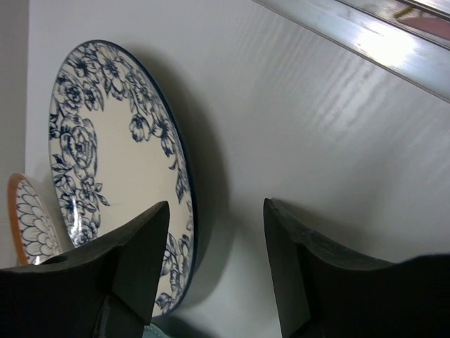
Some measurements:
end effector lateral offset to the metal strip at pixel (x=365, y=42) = 6.2 centimetres right
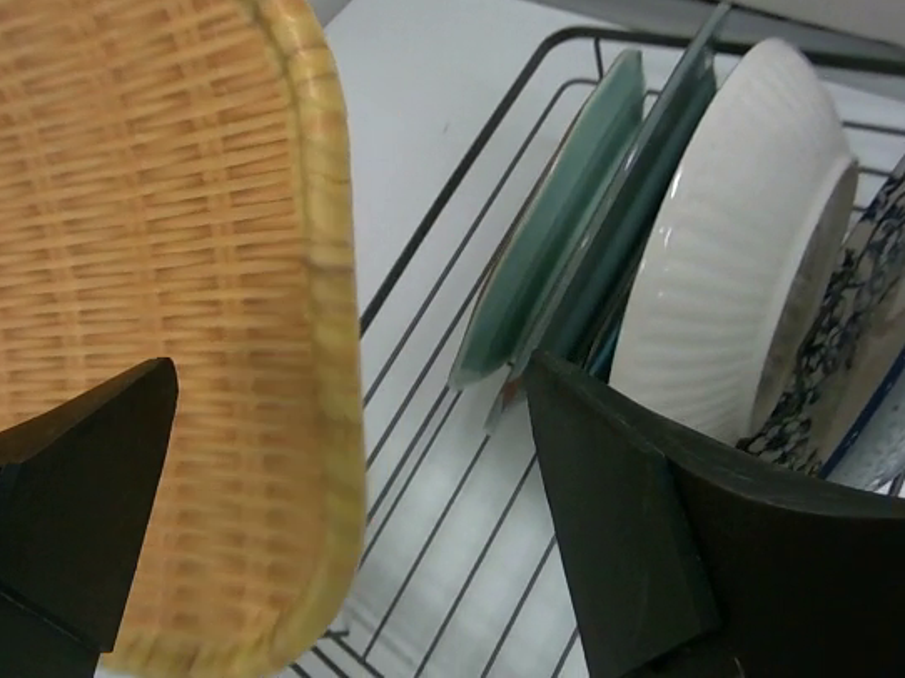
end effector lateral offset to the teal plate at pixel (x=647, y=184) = 10.1 centimetres right
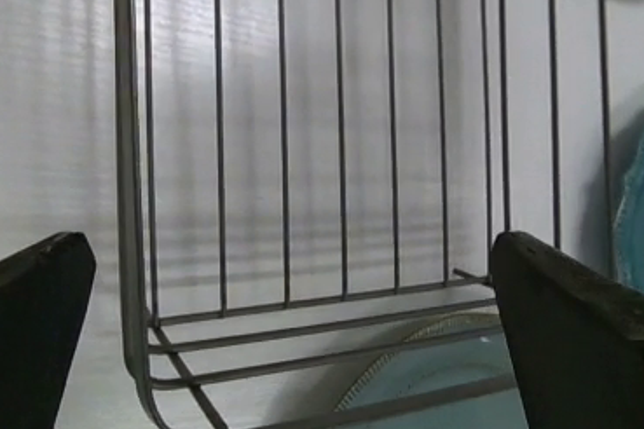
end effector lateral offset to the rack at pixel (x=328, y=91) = 1.3 centimetres right
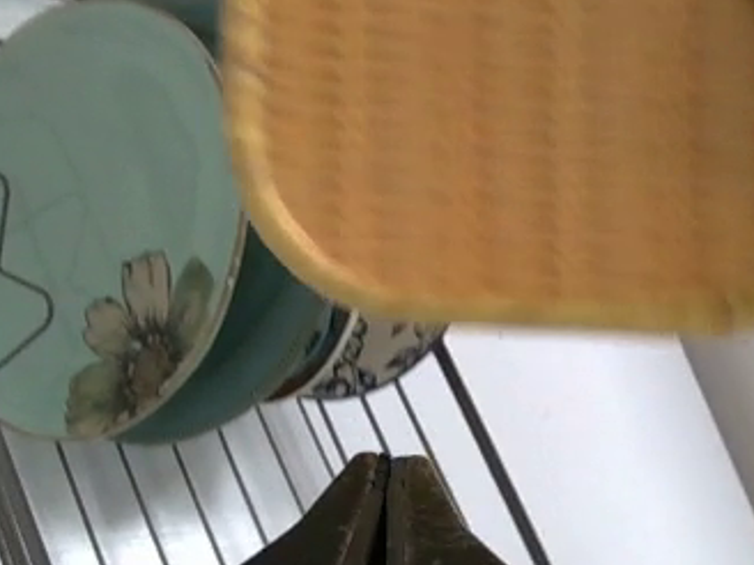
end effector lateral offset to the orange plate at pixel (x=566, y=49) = 4.7 centimetres right
